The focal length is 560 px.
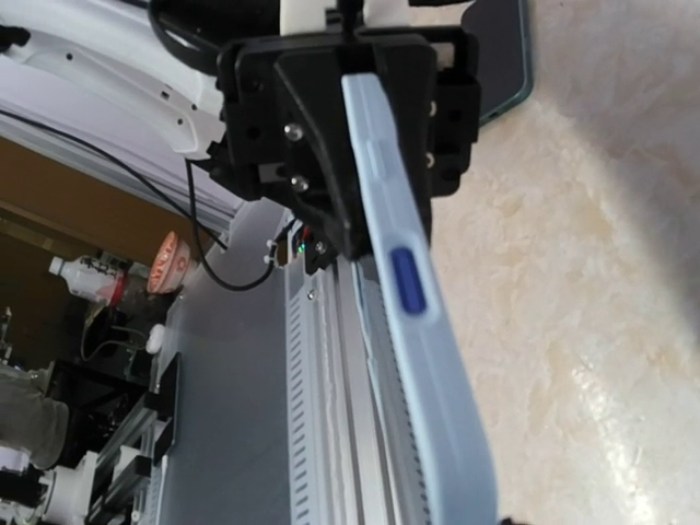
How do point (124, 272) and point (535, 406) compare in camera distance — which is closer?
point (535, 406)

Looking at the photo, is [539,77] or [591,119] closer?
[591,119]

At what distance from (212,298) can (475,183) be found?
0.514 m

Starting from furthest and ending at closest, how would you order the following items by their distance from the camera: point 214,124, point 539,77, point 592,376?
point 214,124
point 539,77
point 592,376

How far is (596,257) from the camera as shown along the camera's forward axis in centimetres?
27.9

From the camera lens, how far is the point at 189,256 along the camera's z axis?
935mm

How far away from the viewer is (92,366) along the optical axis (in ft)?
11.369

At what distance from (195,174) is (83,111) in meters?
0.192

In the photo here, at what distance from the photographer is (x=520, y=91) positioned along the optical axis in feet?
1.232

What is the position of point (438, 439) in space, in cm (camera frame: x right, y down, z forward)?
(1.6, 2.9, 9.0)

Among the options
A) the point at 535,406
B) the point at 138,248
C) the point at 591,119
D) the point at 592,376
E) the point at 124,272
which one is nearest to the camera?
the point at 592,376

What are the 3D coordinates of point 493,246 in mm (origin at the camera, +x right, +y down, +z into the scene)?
(96, -10, 352)

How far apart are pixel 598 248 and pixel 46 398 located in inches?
121.51

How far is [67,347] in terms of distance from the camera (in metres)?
3.998

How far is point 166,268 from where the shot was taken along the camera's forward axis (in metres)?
0.918

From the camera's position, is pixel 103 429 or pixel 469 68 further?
pixel 103 429

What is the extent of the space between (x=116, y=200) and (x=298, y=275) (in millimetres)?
1267

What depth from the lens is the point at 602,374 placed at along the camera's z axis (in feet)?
0.824

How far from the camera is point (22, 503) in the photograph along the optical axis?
0.902 meters

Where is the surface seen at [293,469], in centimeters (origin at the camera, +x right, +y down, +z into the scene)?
(-4.2, 17.0, 44.3)

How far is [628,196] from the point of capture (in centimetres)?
27.6

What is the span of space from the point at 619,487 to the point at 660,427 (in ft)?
0.105

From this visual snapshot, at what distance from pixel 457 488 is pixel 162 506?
0.702 m
